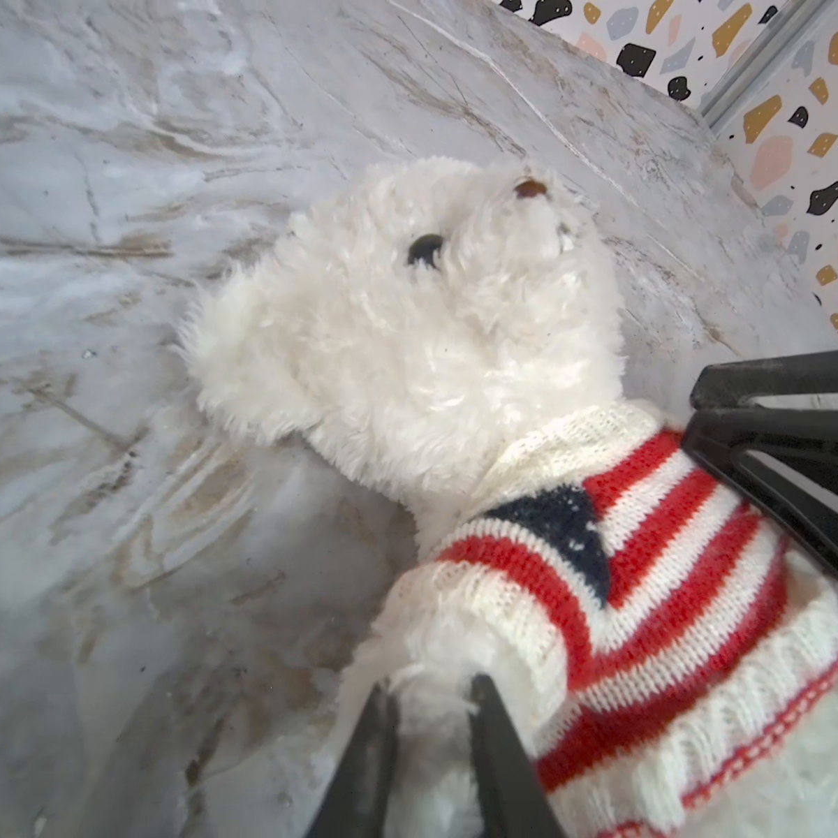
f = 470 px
(1) how far to strafe and how far to raise or lower to aim at the striped knit sweater at column 629, row 574
Report lengths in cm.
Solution: 5.1cm right and 0.5cm up
(2) What lateral and vertical jog brings the TCP onto the line toward the unheld teddy bear at column 415, row 336 in cm?
Solution: 0.4cm left and 5.0cm up
(3) How far in front of the tool tip does the striped knit sweater at column 629, row 574 sit along the gripper's pointing direction, ignoring sideways offset in cm?
Solution: 3.1cm
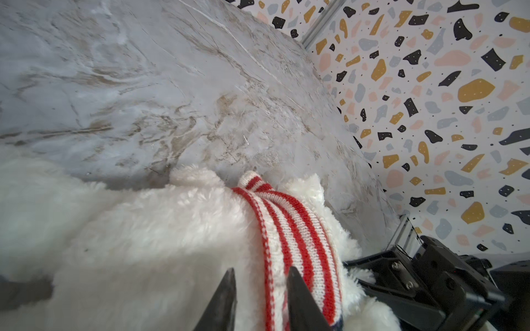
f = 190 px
(4) how far to strafe and how far to raise or lower to aim at the fur at column 135, row 254
Report lengths in cm.
Solution: 6.9cm left and 0.5cm up
(5) How far in front of the tool tip does the striped sweater at column 295, row 242 sit along the gripper's pointing direction, ignoring sideways offset in cm?
Solution: 3.5cm
